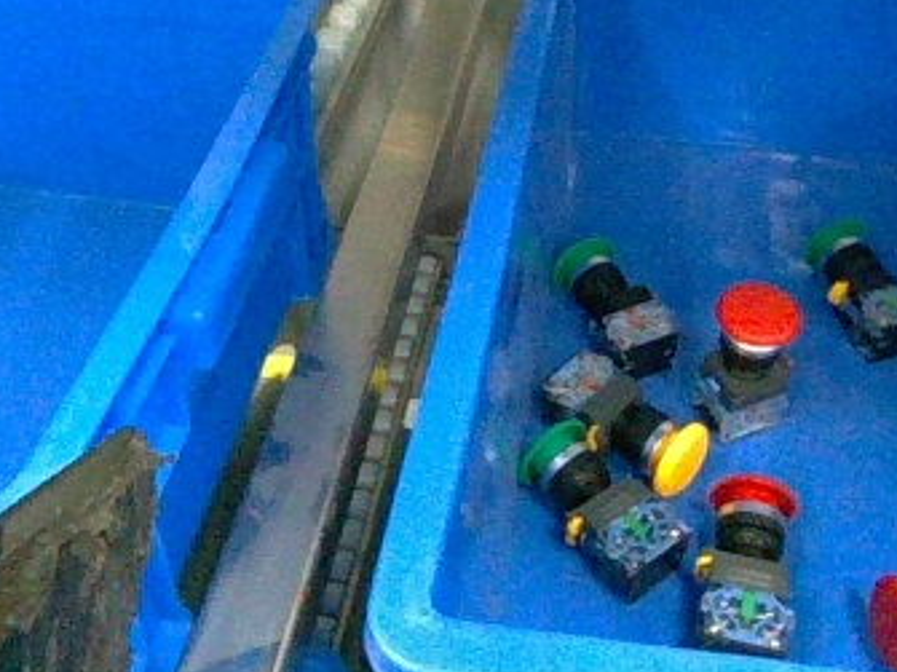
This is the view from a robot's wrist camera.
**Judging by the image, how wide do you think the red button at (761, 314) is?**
About 4.4 cm.

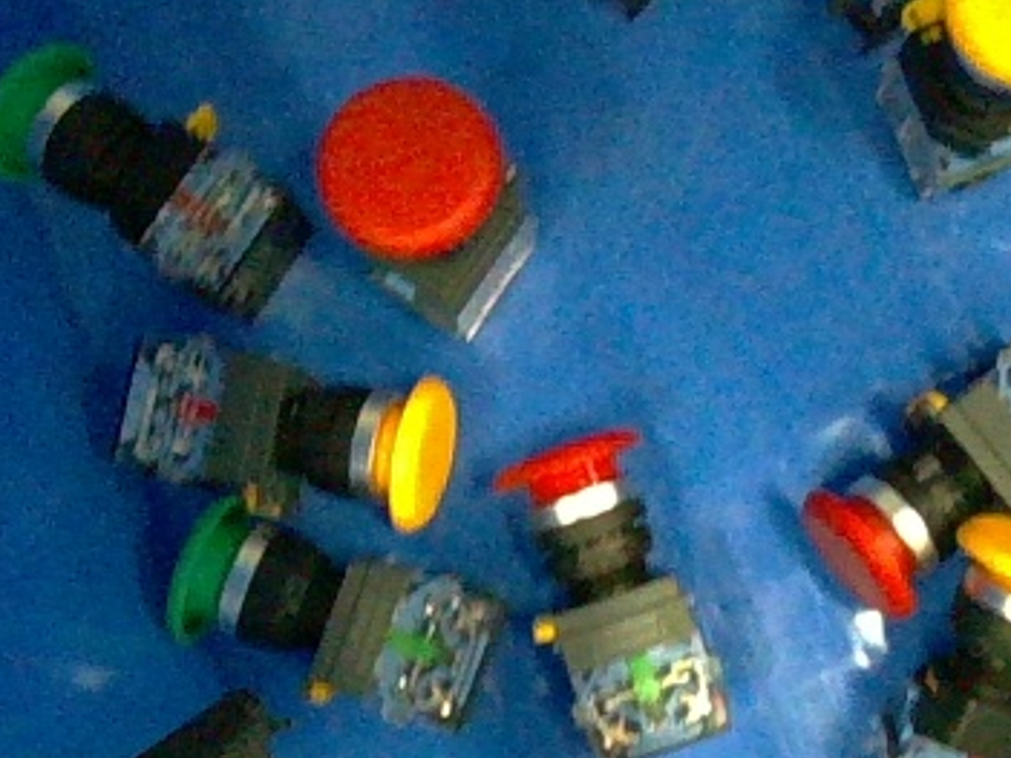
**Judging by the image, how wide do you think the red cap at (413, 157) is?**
About 3.8 cm.

